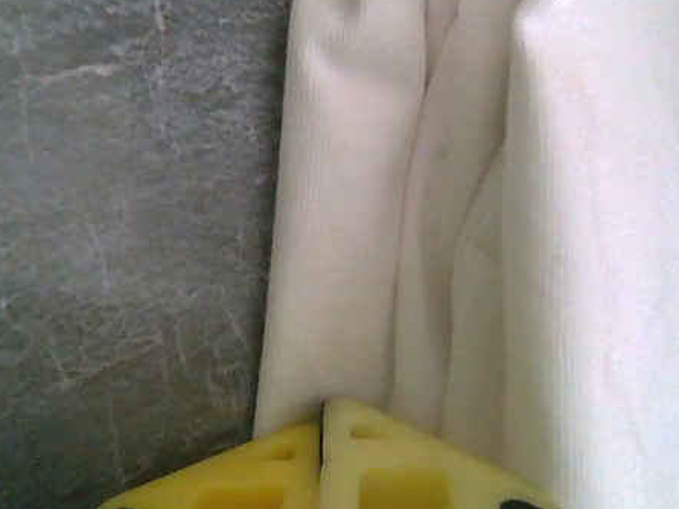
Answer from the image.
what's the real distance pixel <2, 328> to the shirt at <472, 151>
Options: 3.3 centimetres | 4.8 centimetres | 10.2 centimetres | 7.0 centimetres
7.0 centimetres
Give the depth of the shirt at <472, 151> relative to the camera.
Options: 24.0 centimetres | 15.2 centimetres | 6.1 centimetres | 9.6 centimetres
9.6 centimetres
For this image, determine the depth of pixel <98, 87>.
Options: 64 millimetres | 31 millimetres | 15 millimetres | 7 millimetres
64 millimetres
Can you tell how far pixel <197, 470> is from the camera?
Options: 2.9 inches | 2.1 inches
2.9 inches
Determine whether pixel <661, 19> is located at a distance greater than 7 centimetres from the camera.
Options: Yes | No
Yes
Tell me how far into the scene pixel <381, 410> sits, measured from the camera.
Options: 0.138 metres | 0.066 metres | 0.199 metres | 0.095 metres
0.095 metres
